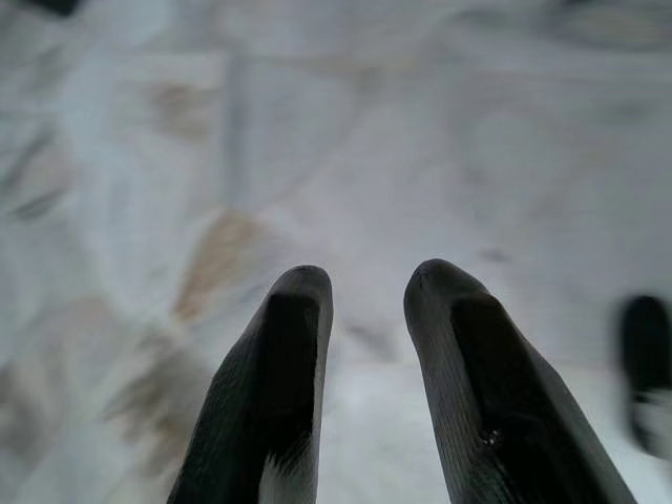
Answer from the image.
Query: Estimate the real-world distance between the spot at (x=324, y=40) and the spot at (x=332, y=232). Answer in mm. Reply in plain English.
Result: The estimated distance from the spot at (x=332, y=232) to the spot at (x=324, y=40) is 381 millimetres.
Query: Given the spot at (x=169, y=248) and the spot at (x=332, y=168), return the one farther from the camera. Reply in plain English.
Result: Ranking the spot at (x=169, y=248) and the spot at (x=332, y=168) by depth, the farther comes out as the spot at (x=169, y=248).
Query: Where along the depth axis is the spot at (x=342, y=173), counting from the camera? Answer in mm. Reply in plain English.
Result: The spot at (x=342, y=173) is at a depth of 817 millimetres.
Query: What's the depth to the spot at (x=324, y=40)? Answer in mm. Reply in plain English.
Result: Seen from the camera, the spot at (x=324, y=40) lies at a depth of 836 millimetres.
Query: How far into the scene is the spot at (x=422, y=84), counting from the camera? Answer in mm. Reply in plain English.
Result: The range from the camera to the spot at (x=422, y=84) is 796 millimetres.
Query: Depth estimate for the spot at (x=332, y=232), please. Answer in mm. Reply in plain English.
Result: The camera sees the spot at (x=332, y=232) at a depth of 818 millimetres.
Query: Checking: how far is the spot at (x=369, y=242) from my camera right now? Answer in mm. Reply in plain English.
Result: Seen from the camera, the spot at (x=369, y=242) lies at a depth of 797 millimetres.
